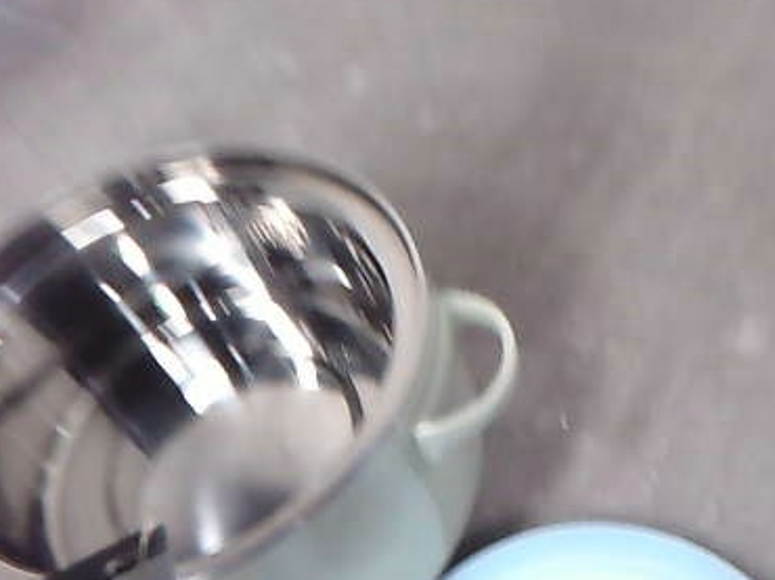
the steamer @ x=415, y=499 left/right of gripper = left
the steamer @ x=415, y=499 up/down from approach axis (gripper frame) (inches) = down 4.8
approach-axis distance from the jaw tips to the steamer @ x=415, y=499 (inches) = 9.1
